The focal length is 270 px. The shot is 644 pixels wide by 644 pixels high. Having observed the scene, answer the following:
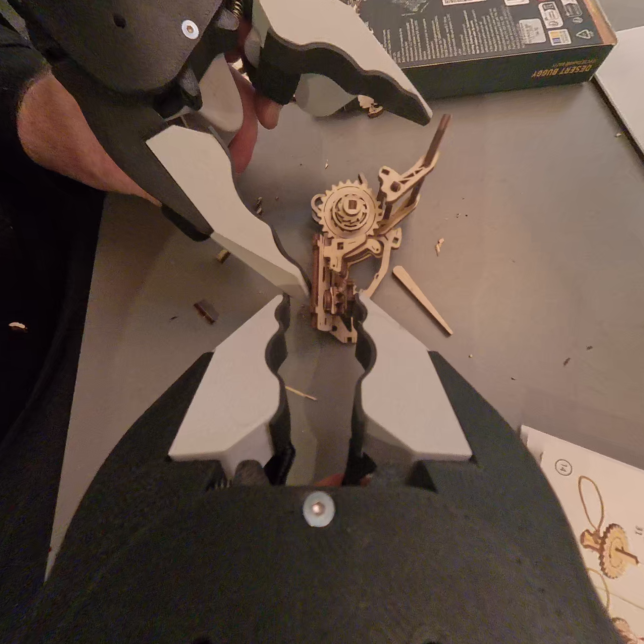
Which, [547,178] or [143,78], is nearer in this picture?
[143,78]

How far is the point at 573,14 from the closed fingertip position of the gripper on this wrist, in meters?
0.27

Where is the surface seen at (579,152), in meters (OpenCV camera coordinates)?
(0.176, -0.116, 0.185)

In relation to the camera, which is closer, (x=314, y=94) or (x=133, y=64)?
(x=133, y=64)

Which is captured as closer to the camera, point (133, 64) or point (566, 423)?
point (133, 64)

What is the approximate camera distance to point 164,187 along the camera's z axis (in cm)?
11.2

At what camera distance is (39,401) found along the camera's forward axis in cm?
16.9

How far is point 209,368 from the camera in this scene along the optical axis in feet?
0.28

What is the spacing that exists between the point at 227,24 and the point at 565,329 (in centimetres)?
21.8

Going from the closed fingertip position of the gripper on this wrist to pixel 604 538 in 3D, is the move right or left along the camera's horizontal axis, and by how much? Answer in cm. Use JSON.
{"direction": "right", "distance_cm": 11.3}

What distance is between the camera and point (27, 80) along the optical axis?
15.2 centimetres

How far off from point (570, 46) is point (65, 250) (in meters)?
0.38

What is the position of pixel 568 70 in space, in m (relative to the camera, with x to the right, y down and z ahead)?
(0.176, -0.179, 0.192)

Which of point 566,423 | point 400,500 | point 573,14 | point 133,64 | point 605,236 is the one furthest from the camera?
point 573,14

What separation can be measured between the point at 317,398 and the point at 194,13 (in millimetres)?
176

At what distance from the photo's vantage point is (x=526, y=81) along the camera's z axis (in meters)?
0.20

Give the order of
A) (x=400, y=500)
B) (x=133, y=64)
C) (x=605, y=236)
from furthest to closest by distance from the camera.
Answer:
(x=605, y=236) > (x=133, y=64) > (x=400, y=500)

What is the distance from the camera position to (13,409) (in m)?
0.17

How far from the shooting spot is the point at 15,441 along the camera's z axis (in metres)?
0.16

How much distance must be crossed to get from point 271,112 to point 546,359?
21.2 centimetres

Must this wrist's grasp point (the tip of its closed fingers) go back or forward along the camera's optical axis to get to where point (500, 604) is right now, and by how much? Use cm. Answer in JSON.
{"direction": "back", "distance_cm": 11.3}

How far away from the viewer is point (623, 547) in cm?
10.7

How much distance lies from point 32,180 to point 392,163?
253 millimetres

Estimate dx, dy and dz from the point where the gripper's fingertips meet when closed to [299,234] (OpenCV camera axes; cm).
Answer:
(-1.6, -4.7, 4.0)

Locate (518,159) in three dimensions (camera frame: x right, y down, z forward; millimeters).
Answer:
(138, -114, 189)

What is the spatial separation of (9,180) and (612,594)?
15.17 inches

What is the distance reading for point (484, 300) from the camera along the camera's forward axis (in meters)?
0.16
